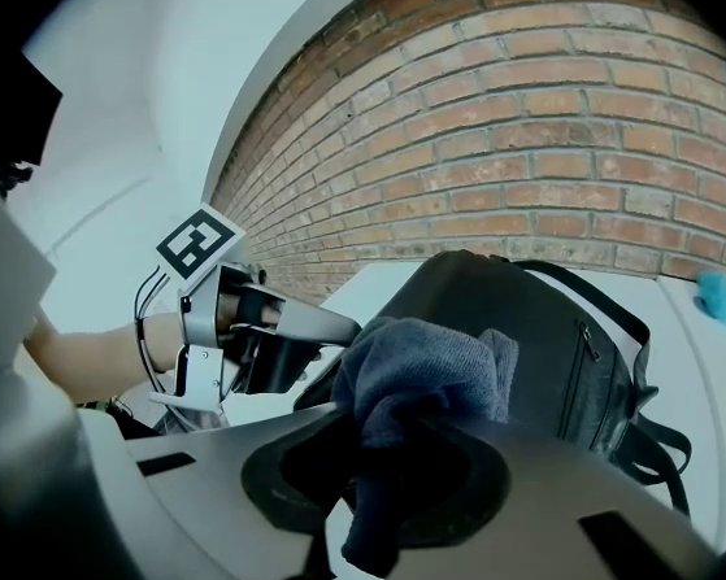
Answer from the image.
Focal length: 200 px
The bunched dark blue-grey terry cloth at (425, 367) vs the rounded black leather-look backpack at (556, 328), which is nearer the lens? The bunched dark blue-grey terry cloth
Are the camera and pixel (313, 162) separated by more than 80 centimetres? No
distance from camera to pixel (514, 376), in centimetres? Approximately 11.6 centimetres
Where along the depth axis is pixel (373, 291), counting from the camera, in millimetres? Approximately 519 millimetres
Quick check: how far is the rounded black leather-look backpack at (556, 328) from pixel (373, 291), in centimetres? Approximately 41.6 centimetres
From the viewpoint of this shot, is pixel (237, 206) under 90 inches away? Yes
